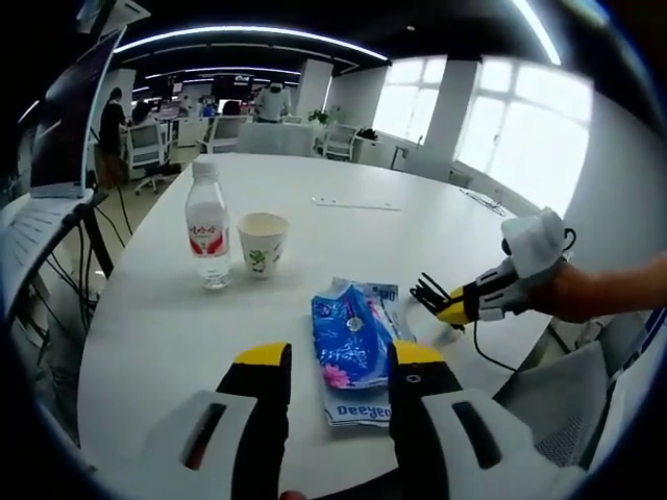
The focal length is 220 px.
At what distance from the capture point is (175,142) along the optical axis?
12.014 ft

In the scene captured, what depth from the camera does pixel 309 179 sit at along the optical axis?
2.484ft

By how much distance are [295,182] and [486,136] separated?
9.146ft

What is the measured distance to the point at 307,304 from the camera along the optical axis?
0.297m

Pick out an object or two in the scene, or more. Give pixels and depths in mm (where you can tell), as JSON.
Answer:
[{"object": "grey mesh chair", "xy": [558, 406]}, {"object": "round white table", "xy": [344, 245], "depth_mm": 445}, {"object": "water bottle", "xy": [207, 223]}, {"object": "thin flat strip", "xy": [354, 204], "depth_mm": 642}, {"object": "blue tissue packs", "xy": [351, 342], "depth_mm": 234}, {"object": "paper cup", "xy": [262, 244], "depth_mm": 277}]

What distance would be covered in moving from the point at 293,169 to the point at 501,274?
2.679ft

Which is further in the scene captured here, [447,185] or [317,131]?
[317,131]

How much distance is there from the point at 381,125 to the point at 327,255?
4.590 metres

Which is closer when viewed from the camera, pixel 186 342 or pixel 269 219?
pixel 186 342

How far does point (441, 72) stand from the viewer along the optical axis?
2.490 meters

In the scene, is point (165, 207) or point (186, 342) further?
point (165, 207)

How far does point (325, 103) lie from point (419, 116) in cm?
336.6

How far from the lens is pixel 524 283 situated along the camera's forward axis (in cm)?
17.9

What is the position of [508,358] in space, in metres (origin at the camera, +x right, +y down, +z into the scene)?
(0.289, 0.190, 0.261)

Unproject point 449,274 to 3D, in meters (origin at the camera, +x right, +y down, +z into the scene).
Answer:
(0.241, 0.057, 0.441)

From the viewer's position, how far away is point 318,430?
15.8 centimetres

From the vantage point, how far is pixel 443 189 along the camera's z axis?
1267mm

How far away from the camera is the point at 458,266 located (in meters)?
0.482
